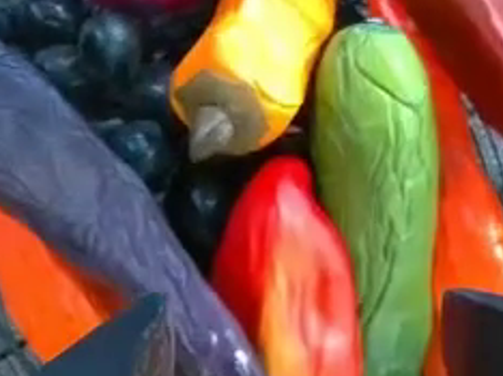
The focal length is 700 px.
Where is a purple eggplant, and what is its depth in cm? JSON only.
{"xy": [11, 134], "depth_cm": 16.9}
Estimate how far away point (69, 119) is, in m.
0.173
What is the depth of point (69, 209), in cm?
16.8
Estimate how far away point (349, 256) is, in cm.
18.5
